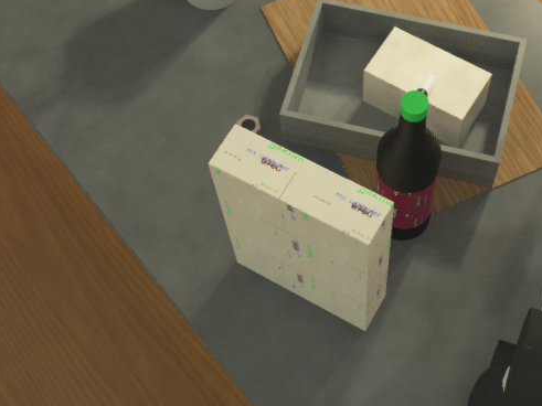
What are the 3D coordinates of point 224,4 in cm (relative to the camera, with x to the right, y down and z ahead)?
(-7.1, -30.4, 147.6)

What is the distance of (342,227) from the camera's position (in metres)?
0.993

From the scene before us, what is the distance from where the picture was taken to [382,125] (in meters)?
1.370

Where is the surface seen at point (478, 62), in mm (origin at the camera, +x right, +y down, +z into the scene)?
(303, -205, 1397)

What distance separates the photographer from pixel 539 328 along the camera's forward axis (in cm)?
75.2

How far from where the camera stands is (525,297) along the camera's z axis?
4.114 ft

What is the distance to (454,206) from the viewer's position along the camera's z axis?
1.315m

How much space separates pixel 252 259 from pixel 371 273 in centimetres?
22.3

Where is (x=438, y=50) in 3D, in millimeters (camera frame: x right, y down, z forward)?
(231, -210, 1319)

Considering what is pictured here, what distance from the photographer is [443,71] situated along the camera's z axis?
4.278ft

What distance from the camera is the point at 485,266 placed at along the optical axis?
4.186 ft

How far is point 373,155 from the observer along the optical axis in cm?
133.4

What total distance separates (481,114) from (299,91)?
261mm

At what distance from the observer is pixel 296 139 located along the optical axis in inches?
53.57
